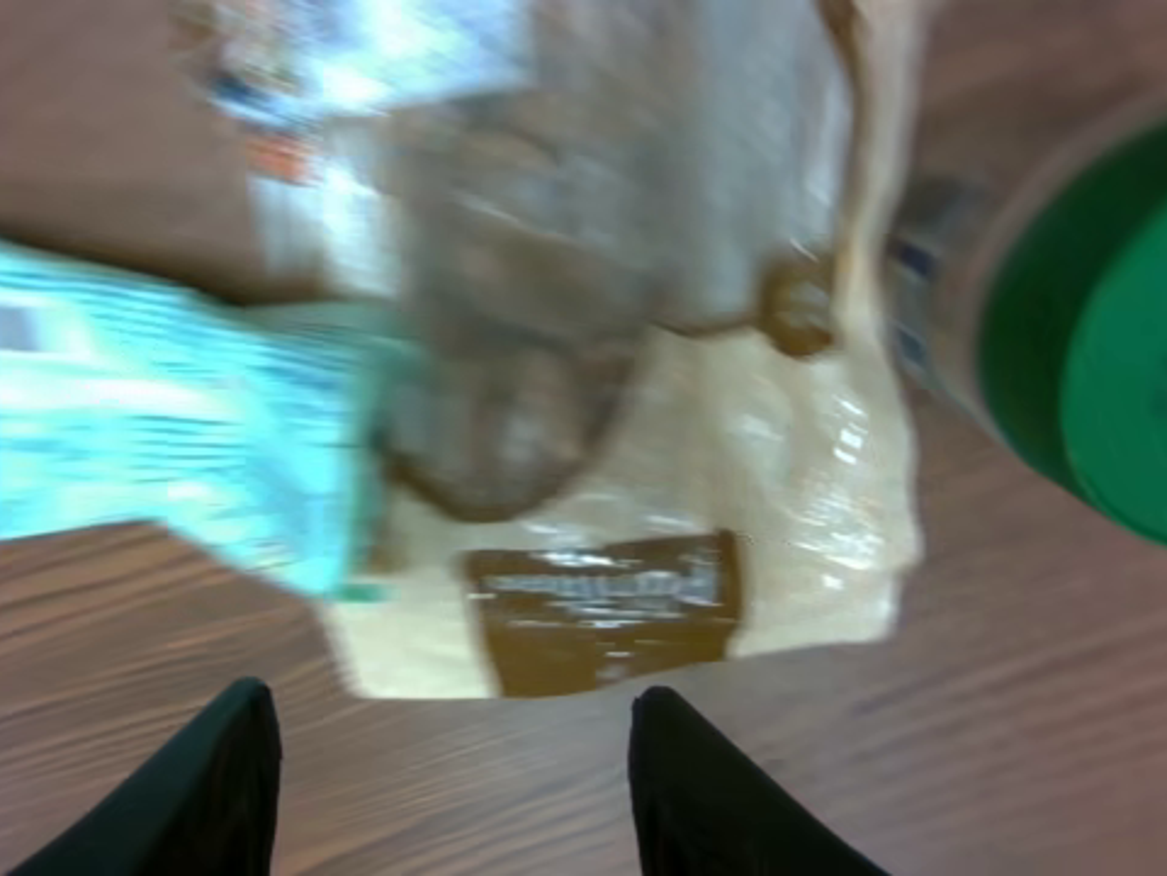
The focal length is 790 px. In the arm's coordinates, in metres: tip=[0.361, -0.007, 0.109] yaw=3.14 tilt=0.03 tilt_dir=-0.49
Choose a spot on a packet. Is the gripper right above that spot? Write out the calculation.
Packet: at (168, 410)
Going straight down, the gripper lands at: (487, 385)
Gap right in the picture ≈ -0.073 m
Gap up in the picture ≈ 0.001 m
Picture right, in the arm's axes = (cos(yaw), sin(yaw)) = (cos(3.14), sin(3.14)) = (-1.000, 0.002)
Picture up, in the arm's axes = (-sin(yaw), cos(yaw)) = (-0.002, -1.000)
Move = gap right · picture right + gap up · picture up = -0.073 · (-1.000, 0.002) + 0.001 · (-0.002, -1.000) = (0.073, -0.001) m
Target = tip + move = (0.361, -0.007) + (0.073, -0.001) = (0.434, -0.008) m
Length of the move = √(0.073² + (-0.001)²) = 0.073 m
Lined up (within 0.02 m)? 0.073 ≥ 0.02, so no
